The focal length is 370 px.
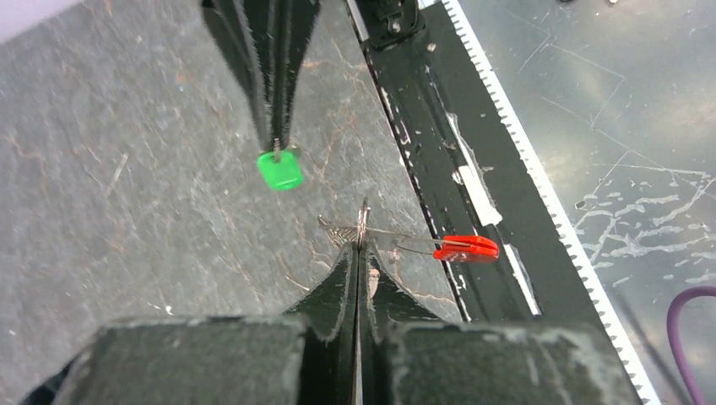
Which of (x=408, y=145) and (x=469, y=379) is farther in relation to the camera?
(x=408, y=145)

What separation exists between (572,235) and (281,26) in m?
0.330

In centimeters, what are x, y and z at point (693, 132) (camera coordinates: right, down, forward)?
(32.1, -7.0, 35.1)

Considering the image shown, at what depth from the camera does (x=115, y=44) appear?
1.949 feet

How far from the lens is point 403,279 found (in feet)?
1.267

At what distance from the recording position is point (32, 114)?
1.969ft

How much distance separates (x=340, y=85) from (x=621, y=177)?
32.9 centimetres

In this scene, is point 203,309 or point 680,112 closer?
point 680,112

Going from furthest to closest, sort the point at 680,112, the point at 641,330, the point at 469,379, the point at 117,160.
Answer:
the point at 117,160
the point at 680,112
the point at 641,330
the point at 469,379

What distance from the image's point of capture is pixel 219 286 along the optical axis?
17.17 inches

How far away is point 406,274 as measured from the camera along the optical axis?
38.7 centimetres

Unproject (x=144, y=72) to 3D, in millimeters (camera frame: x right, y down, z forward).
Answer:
(-339, -204, 560)

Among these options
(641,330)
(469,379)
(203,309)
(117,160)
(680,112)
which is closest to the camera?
(469,379)

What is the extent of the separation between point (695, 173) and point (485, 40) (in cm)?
25.3

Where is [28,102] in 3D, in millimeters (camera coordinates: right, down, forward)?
(-566, -171, 610)

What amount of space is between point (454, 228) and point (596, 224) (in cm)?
13.5

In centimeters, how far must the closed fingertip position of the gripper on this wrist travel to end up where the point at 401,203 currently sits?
26.2

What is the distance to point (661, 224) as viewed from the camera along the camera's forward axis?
338mm

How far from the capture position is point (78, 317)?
474 millimetres

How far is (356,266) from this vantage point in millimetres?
116

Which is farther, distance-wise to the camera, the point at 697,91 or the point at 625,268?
the point at 697,91

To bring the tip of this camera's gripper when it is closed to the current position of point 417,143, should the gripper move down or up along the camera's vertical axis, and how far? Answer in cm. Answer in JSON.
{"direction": "up", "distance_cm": 8.7}

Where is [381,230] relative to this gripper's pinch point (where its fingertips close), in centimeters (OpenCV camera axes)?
(2.1, 1.1, 25.2)

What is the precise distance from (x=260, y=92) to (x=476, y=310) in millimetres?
295

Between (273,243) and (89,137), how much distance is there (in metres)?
0.367

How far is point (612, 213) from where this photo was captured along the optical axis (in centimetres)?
35.1

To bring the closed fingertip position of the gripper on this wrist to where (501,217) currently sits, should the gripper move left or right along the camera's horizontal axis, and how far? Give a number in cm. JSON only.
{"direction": "right", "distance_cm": 14.3}
